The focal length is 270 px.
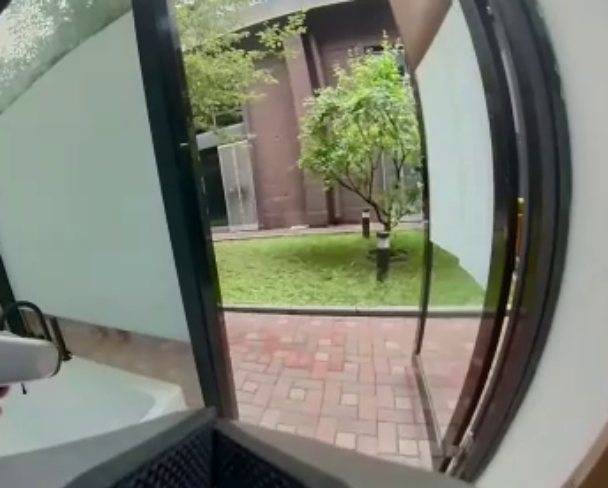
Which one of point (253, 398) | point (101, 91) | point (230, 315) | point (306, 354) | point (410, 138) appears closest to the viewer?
point (101, 91)

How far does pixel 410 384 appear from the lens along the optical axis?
1.481 m

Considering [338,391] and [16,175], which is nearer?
[16,175]

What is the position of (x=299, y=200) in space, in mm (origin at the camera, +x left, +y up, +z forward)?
(98, 1183, 7440)

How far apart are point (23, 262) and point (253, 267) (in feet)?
10.322

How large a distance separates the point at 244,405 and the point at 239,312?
1.289m

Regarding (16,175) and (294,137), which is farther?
(294,137)

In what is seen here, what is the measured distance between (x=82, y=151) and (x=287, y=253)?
4.022 meters

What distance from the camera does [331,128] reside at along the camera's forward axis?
3682 mm

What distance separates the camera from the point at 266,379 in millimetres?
1545

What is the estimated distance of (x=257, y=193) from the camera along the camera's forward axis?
25.059 ft

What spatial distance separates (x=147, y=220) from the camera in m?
0.720

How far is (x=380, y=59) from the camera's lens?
3.157 m

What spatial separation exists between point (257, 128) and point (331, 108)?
164.62 inches

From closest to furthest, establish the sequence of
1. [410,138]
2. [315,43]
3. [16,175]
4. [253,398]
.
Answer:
[16,175]
[253,398]
[410,138]
[315,43]

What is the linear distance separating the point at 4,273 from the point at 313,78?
732.5 cm

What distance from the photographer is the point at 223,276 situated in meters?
3.617

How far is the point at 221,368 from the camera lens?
73.8cm

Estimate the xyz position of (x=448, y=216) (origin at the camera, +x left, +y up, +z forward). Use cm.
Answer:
(-59.9, 11.8, 112.7)

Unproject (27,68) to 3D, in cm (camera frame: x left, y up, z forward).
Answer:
(112.3, 87.2, 65.6)

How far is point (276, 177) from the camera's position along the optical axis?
7424mm

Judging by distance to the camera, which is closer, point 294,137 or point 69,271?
point 69,271

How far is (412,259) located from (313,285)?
1.611 meters
